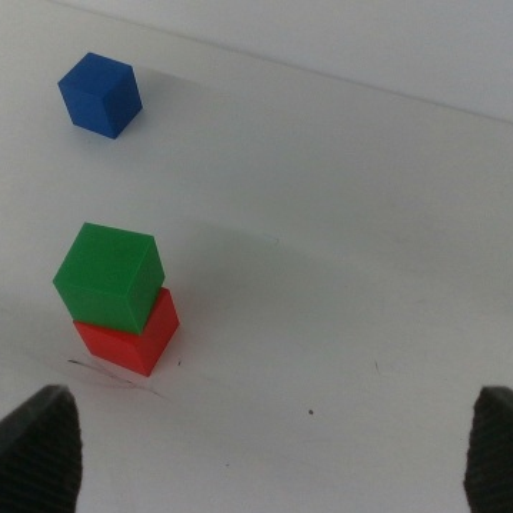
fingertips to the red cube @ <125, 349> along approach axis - 304 mm
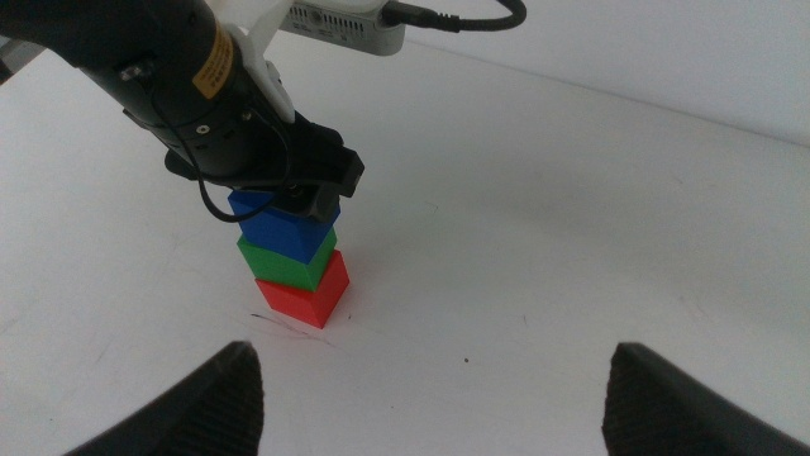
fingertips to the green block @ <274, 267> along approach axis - 285 mm
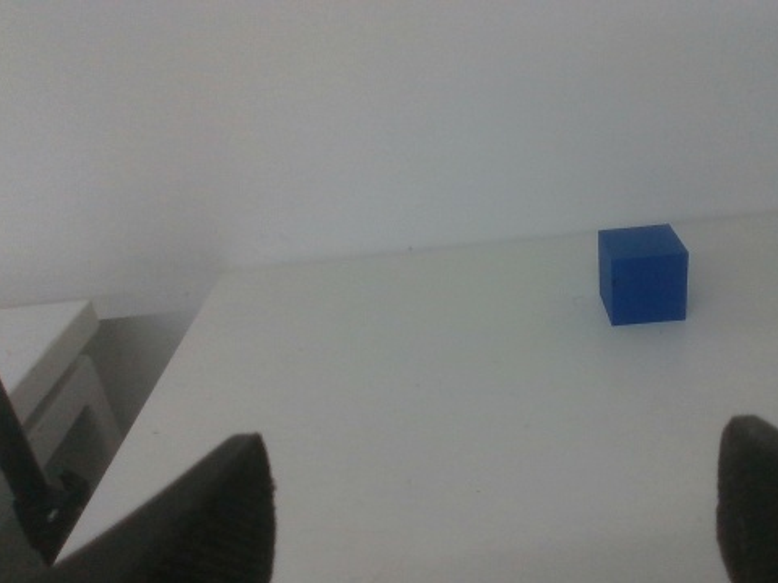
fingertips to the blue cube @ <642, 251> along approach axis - 355 mm
